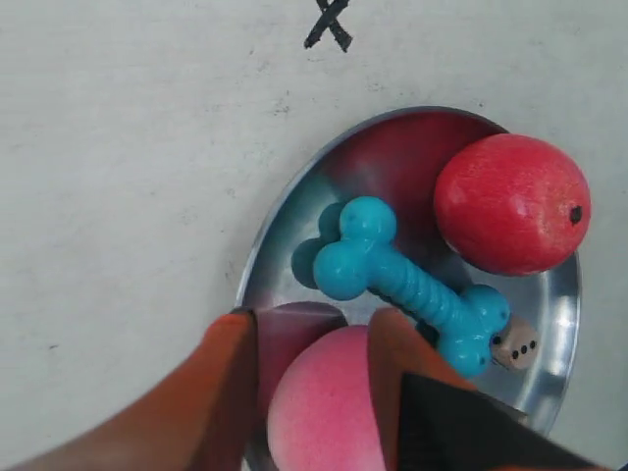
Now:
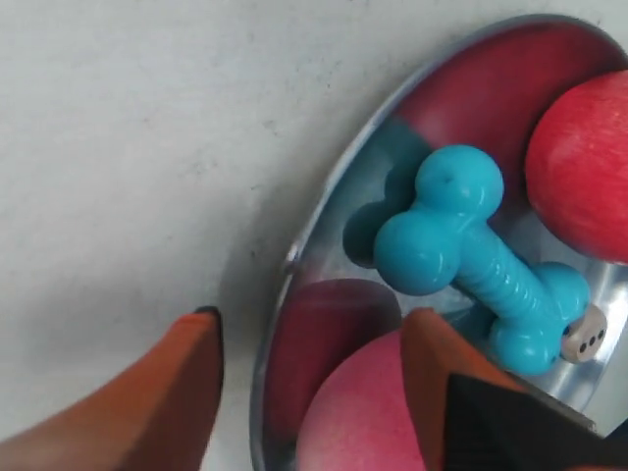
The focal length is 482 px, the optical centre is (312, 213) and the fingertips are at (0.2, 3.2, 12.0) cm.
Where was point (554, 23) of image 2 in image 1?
[428, 112]
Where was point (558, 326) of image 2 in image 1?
[482, 333]
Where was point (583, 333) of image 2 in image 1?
[512, 341]
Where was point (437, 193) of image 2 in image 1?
[347, 227]
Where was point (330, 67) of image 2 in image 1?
[267, 154]
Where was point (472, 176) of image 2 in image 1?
[370, 214]
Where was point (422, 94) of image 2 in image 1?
[333, 165]
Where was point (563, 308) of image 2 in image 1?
[484, 319]
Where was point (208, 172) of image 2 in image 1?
[192, 221]
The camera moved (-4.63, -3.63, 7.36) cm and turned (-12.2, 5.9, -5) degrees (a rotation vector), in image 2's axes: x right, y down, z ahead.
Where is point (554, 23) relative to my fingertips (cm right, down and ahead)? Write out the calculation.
In image 1: (428, 112)
Lens distortion: small
With the camera's turn undone = (428, 112) rotated by (12.2, -5.9, 5) degrees = (396, 11)
Shift in x = 396 - 554 = -158 px
Pixels from centre = 396 - 312 = 84 px
Depth = (focal length · move right - pixels from centre · move ahead) / shift = (482 · (-4.63) - 84 · 7.36) / (-158) = (-2231.66 - 618.24) / (-158) = -2849.9 / (-158) = 18.0 cm
Right of the camera ≈ 8.9 cm
Down from the camera ≈ -7.0 cm
Offset = (right, down, depth) - fingertips = (8.9, -7.0, 18.0) - (0.2, 3.2, 12.0) = (8.7, -10.2, 6.0) cm
If I closed now, would that point be between the fingertips? no
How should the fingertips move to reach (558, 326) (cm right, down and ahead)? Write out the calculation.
In image 1: (482, 333)
Lens distortion: small
With the camera's turn undone = (482, 333) rotated by (12.2, -5.9, 5) degrees = (418, 237)
Shift in x = 418 - 558 = -140 px
Pixels from centre = 418 - 312 = 106 px
Depth = (focal length · move right - pixels from centre · move ahead) / shift = (482 · (-4.63) - 106 · 7.36) / (-140) = (-2231.66 - 780.16) / (-140) = -3011.82 / (-140) = 21.5 cm
Right of the camera ≈ 10.8 cm
Down from the camera ≈ 5.0 cm
Offset = (right, down, depth) - fingertips = (10.8, 5.0, 21.5) - (0.2, 3.2, 12.0) = (10.6, 1.8, 9.5) cm
If I closed now, would that point be between the fingertips? no
